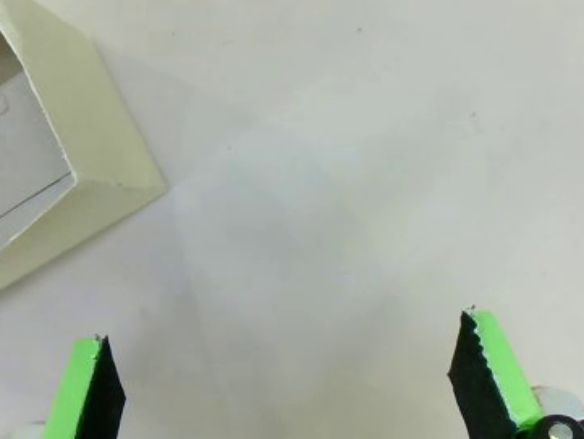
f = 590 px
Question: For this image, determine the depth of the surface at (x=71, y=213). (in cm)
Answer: Close to 18.1 centimeters.

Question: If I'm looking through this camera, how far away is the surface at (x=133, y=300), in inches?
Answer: The surface at (x=133, y=300) sits about 9.6 inches away.

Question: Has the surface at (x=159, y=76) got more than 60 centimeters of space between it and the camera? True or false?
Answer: False.

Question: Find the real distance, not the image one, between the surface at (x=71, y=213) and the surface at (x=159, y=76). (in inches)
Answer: Around 3.5 inches, point to point.

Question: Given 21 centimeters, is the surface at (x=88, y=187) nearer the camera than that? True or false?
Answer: True.

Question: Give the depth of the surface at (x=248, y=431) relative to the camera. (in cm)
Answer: I'd estimate 24.0 centimeters.

